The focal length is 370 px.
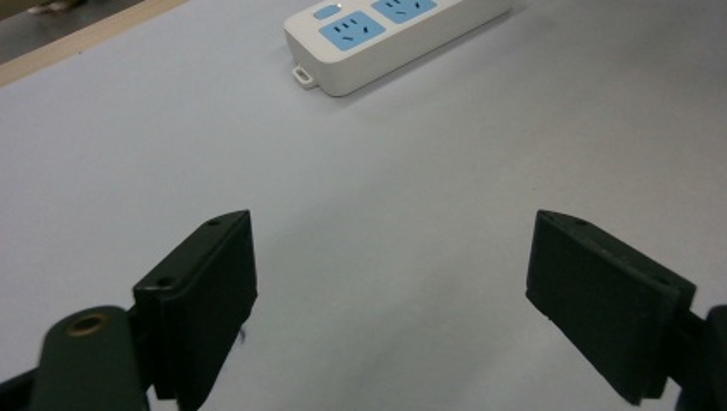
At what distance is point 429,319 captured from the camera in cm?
15.8

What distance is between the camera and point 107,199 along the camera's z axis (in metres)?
0.220

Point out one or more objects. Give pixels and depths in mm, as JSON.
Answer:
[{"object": "strip", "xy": [386, 33], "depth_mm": 232}]

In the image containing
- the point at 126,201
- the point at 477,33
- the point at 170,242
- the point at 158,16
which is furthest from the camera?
the point at 158,16

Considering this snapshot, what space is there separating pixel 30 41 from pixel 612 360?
0.493 m

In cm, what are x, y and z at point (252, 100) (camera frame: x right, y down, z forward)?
(-7.6, -7.3, 25.6)

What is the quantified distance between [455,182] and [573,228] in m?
0.113

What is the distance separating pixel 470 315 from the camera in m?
0.157

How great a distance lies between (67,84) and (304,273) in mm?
273

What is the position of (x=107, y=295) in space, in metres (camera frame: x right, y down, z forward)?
(-0.127, 0.044, 0.183)

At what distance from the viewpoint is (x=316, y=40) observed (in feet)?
0.780

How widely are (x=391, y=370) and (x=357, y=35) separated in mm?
195

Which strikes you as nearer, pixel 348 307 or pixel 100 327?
pixel 100 327

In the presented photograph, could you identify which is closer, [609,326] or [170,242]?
[609,326]

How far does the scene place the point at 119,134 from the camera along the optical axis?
25.3 centimetres

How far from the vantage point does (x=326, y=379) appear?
5.88 inches

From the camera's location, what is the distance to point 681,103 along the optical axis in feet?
0.686

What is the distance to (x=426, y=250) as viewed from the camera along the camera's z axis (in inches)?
6.94
